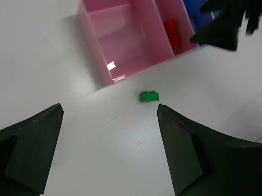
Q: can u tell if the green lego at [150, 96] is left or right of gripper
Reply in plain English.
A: Right, I think.
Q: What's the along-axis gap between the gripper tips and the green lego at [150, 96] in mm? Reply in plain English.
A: Close to 156mm.
